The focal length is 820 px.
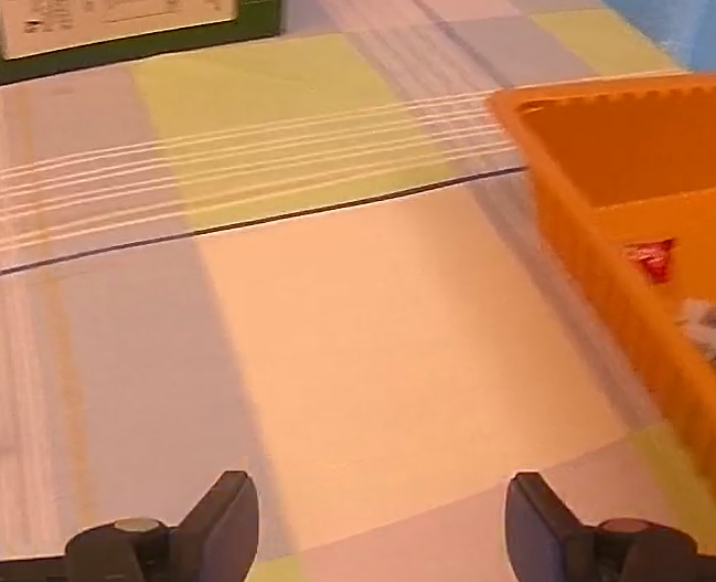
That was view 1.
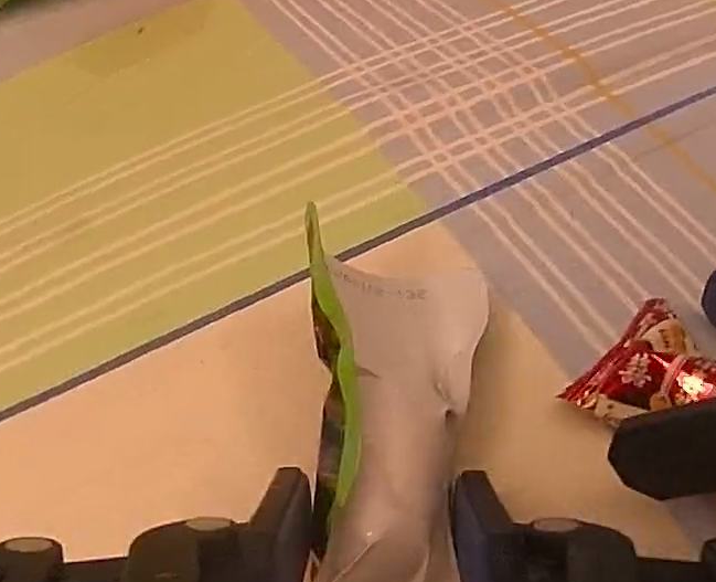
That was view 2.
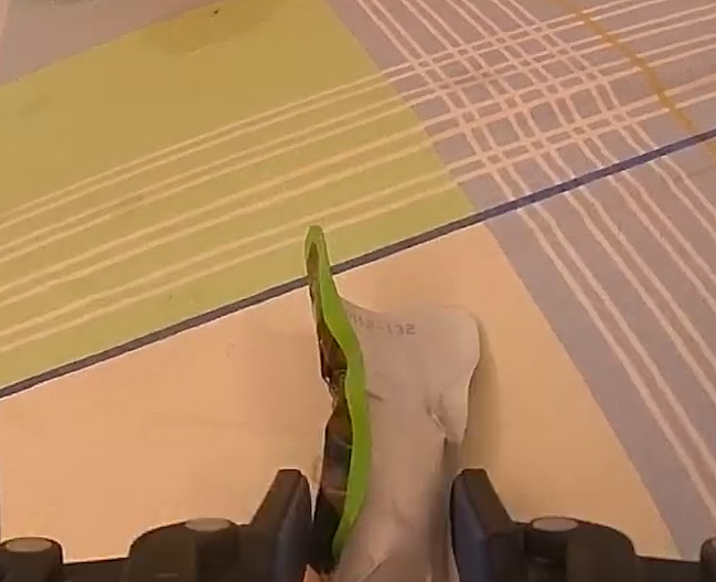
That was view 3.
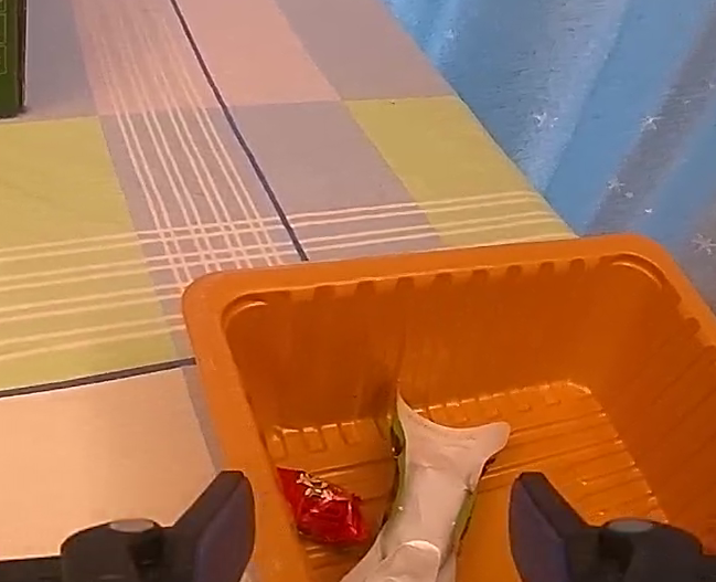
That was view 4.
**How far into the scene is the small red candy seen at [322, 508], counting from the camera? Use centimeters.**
Measured from the camera, the small red candy seen at [322, 508] is 28.0 cm away.

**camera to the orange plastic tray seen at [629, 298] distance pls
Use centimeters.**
The depth of the orange plastic tray seen at [629, 298] is 35.3 cm.

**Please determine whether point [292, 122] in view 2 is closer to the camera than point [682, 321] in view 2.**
nope

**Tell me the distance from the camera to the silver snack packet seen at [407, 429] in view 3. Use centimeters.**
The silver snack packet seen at [407, 429] in view 3 lies at roughly 15.3 cm from the camera.

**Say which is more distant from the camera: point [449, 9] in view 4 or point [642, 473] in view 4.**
Between point [449, 9] in view 4 and point [642, 473] in view 4, the object deeper in the scene is point [449, 9] in view 4.

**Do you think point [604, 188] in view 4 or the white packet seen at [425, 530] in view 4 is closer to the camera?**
Of point [604, 188] in view 4 and the white packet seen at [425, 530] in view 4, the lower depth value goes to the white packet seen at [425, 530] in view 4.

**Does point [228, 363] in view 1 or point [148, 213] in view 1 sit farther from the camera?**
Seen from the camera, of point [228, 363] in view 1 and point [148, 213] in view 1 the further one is point [148, 213] in view 1.

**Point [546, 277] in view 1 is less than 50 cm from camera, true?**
yep

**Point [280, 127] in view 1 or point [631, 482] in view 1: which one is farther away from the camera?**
Depth comparison of point [280, 127] in view 1 and point [631, 482] in view 1: the farther is point [280, 127] in view 1.

